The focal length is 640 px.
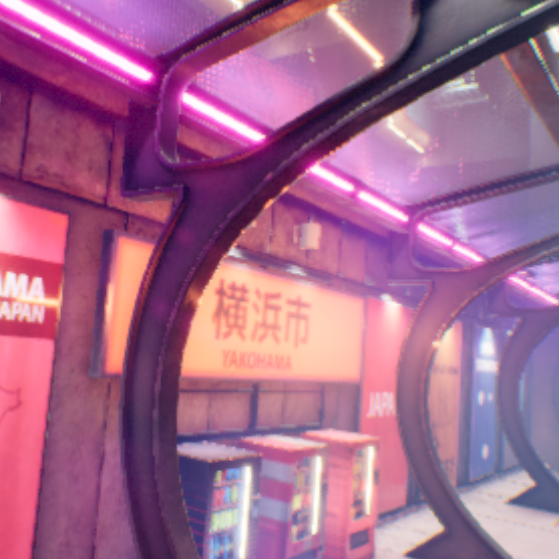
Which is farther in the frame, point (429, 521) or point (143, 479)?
point (429, 521)

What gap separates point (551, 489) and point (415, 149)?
1971 cm

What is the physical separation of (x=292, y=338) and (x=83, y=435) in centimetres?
425

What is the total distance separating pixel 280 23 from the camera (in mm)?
6019

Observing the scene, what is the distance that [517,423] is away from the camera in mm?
18000

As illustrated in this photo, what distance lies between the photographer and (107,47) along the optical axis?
19.6ft

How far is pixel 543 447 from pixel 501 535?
12772 mm

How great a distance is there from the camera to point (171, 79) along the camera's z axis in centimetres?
647

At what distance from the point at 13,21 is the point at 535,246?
922 centimetres

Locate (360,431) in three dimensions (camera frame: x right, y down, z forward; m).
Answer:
(1.46, 2.94, 13.00)

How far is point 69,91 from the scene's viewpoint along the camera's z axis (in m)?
6.55

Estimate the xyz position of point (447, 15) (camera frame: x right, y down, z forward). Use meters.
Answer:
(1.22, -2.02, 5.13)

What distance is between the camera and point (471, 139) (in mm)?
32501

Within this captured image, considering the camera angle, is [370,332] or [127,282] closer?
[127,282]

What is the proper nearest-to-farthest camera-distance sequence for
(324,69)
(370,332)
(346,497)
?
(346,497), (370,332), (324,69)

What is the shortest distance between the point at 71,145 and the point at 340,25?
15803 millimetres

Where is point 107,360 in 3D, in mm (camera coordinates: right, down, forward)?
(-1934, 899, 6925)

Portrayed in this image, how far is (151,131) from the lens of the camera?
21.6 feet

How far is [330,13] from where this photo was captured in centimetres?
2082

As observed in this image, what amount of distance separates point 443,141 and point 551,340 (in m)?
11.5

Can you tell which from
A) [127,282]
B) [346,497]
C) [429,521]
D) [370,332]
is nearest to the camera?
[127,282]

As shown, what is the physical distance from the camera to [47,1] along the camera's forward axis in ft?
17.2

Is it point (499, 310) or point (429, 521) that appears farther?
point (499, 310)
